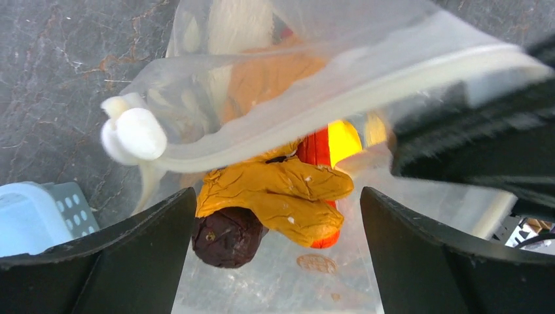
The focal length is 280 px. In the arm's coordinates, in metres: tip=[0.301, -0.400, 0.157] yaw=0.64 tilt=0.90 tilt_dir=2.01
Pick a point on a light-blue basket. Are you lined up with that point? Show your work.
Light-blue basket: at (47, 218)
Where the gripper would land if it went straight down: (268, 187)
Offset right in the picture ≈ -0.132 m
Offset up in the picture ≈ -0.018 m
Picture right, in the arm's axes = (cos(yaw), sin(yaw)) = (cos(0.64), sin(0.64)) = (0.802, 0.597)
Picture up, in the arm's axes = (-sin(yaw), cos(yaw)) = (-0.597, 0.802)
Move = offset right × picture right + offset up × picture up = -0.132 × (0.802, 0.597) + (-0.018) × (-0.597, 0.802) = (-0.095, -0.093) m
Goal = tip + move = (0.301, -0.400) + (-0.095, -0.093) = (0.206, -0.493) m
Distance to move = √((-0.095)² + (-0.093)²) = 0.133 m
Lined up (within 0.02 m)? 0.133 ≥ 0.02, so no
